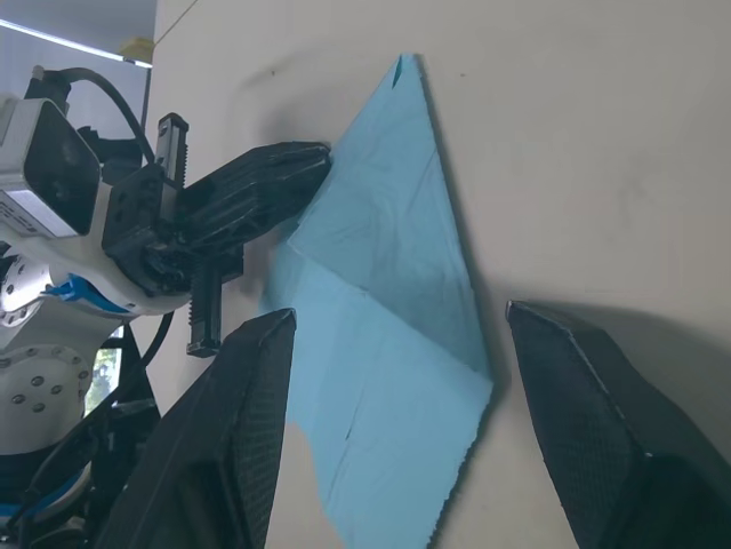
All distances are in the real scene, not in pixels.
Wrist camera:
(1) The spot at pixel (605, 253) and the spot at pixel (72, 130): distance?
Solution: about 20.2 cm
(2) Which one's nearer, the spot at pixel (442, 101) or the spot at pixel (72, 130)?
Solution: the spot at pixel (442, 101)
(3) In this picture, how far from the camera is the spot at pixel (25, 288)?
Solution: about 22.9 cm
